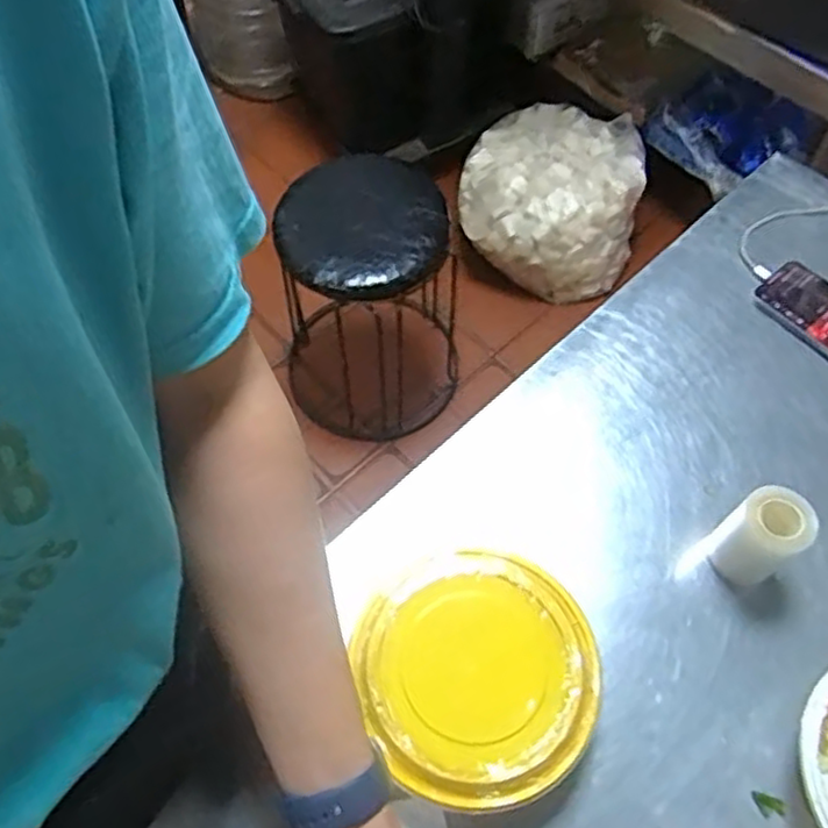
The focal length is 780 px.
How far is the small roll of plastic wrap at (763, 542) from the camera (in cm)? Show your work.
Edge pixels: (715, 570), (807, 500)
Real size ≈ 8.9 cm
Size in pixels = √((807 − 715)² + (570 − 500)²) = 116 px
Distance = focal length × real size / size in pixels = 780 × 8.9 / 116 = 59.8 cm
